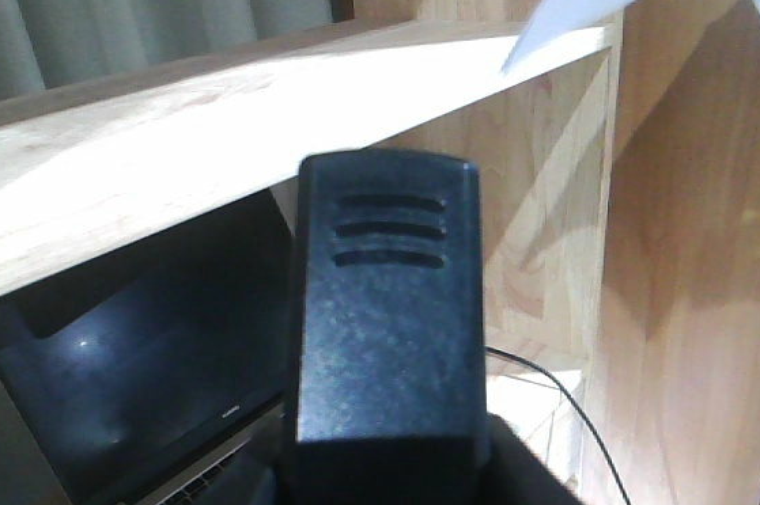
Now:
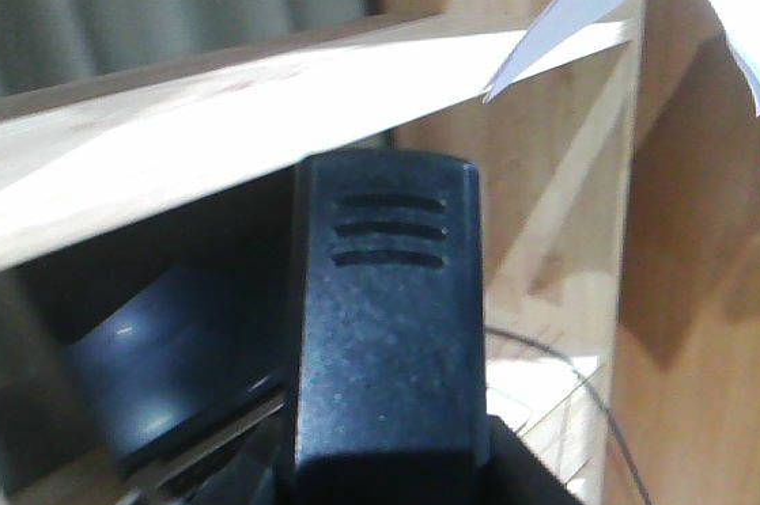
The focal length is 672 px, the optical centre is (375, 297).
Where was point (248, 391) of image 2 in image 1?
[219, 420]
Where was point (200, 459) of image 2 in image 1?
[170, 497]
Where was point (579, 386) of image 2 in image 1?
[563, 401]
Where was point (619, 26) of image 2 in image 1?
[599, 32]
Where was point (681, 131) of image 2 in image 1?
[657, 136]
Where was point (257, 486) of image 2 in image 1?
on the gripper
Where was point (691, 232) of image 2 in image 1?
[669, 239]
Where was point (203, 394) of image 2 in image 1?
[171, 426]
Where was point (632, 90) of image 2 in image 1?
[613, 96]
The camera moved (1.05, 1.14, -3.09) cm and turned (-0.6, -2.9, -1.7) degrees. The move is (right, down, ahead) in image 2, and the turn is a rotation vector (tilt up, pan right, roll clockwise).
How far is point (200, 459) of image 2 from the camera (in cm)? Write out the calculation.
In image 1: (170, 497)
Lens distortion: small
Corrected for the turn = (170, 497) rotated by (0.6, 2.9, 1.7) degrees = (202, 481)
Disparity in y = 481 - 459 = 22 px
Pixels from centre = 481 - 297 = 184 px
Depth = (focal length * move down - pixels from centre * move ahead) / disparity = (672 * 1.14 - 184 * (-3.09)) / 22 = (766.08 - (-568.56)) / 22 = 1334.64 / 22 = 60.7 cm
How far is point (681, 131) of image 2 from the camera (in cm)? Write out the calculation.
In image 1: (657, 136)
Lens distortion: small
Corrected for the turn = (657, 136) rotated by (0.6, 2.9, 1.7) degrees = (704, 134)
Disparity in x = 704 - 681 = 23 px
Pixels from centre = 704 - 375 = 329 px
Depth = (focal length * move right - pixels from centre * move ahead) / disparity = (672 * 1.05 - 329 * (-3.09)) / 23 = (705.6 - (-1016.61)) / 23 = 1722.21 / 23 = 74.9 cm
